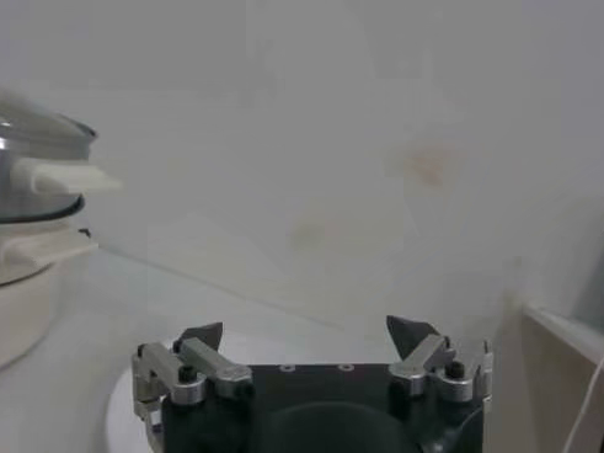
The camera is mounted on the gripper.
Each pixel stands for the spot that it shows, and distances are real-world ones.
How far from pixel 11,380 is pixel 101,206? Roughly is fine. Approximately 392mm
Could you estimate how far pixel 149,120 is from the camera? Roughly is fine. Approximately 669mm
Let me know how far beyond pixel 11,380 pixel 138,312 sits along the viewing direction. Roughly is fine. Approximately 186mm
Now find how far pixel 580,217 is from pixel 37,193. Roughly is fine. Approximately 774mm
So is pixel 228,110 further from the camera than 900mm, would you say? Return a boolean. False
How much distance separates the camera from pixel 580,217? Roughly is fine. Approximately 691mm
